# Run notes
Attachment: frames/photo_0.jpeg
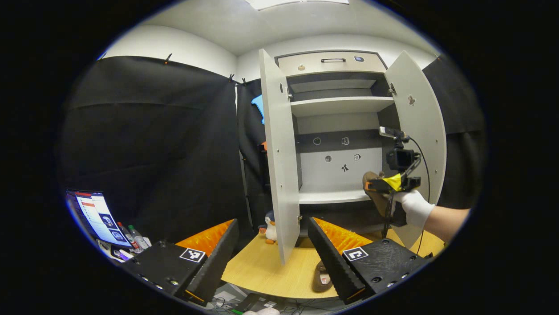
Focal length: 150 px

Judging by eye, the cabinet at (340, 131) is 725 millimetres from the camera.
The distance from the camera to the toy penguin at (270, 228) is 726 millimetres.
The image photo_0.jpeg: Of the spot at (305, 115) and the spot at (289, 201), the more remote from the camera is the spot at (305, 115).
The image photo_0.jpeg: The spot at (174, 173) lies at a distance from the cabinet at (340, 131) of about 988 millimetres.
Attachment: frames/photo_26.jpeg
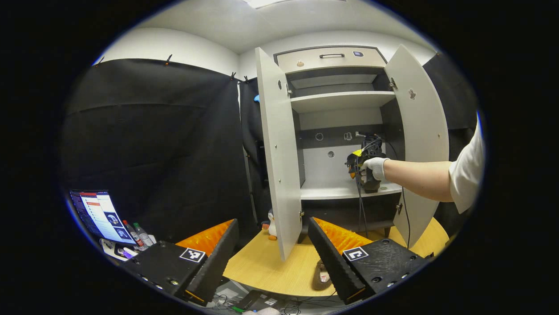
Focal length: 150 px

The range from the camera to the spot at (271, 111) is 331 millimetres.
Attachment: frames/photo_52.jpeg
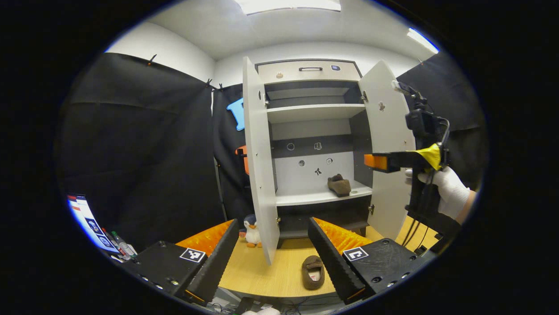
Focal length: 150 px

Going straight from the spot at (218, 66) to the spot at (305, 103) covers 1628 millimetres.
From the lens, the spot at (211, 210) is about 1002 millimetres away.
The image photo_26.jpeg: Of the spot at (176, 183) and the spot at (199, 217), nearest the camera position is the spot at (176, 183).
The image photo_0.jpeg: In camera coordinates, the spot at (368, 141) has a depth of 686 millimetres.
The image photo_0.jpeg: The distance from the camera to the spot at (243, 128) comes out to 1173 millimetres.
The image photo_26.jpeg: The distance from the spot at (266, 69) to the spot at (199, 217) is 992 millimetres.
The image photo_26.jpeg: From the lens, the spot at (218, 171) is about 955 millimetres away.
